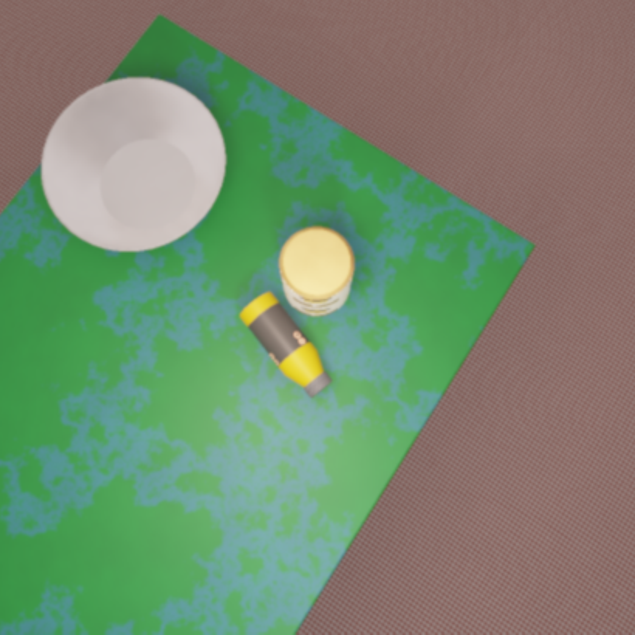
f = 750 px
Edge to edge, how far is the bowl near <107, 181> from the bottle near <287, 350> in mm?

101 mm

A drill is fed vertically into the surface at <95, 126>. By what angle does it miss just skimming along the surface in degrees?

31°

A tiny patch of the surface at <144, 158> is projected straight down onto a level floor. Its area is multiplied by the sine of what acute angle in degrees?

90°

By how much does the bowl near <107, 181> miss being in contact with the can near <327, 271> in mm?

94 mm

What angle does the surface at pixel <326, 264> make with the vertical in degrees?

90°

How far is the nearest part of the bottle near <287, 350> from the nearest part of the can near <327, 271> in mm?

10 mm

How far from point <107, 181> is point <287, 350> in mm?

294 mm

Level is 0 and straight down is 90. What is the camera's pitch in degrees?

81°

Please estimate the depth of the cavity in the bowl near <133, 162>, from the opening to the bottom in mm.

70 mm

